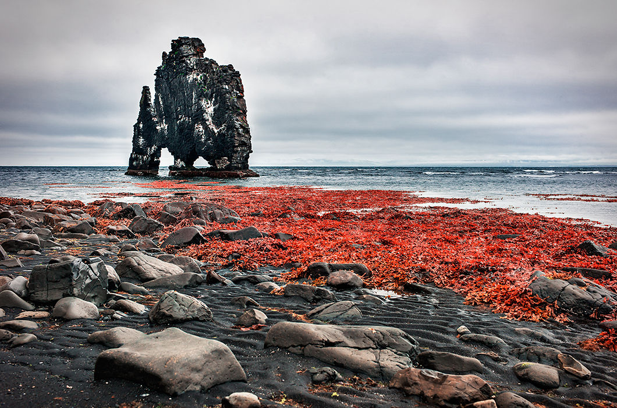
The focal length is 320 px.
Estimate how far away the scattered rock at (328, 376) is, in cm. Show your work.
Opposite edges: (311, 380), (343, 377)
Physical size ≈ 29.8 cm
Size in pixels = √((343 - 311)² + (380 - 377)²) = 32 px
Distance = focal length · physical size / size in pixels = 320 · 29.8 / 32 = 298.0 cm
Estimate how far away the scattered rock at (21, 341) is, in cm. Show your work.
Opposite edges: (9, 345), (36, 336)
Physical size ≈ 30.5 cm
Size in pixels = √((36 - 9)² + (345 - 336)²) = 28 px
Distance = focal length · physical size / size in pixels = 320 · 30.5 / 28 = 348.6 cm
